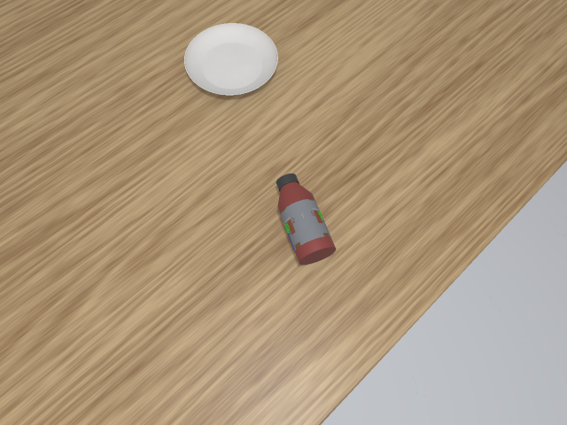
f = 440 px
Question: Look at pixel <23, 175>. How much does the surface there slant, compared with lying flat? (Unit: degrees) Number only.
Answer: 0

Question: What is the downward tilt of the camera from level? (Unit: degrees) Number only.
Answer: 66

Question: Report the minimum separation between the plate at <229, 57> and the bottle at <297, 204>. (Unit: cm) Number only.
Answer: 16.6

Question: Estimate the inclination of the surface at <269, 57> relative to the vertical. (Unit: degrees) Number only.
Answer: 59

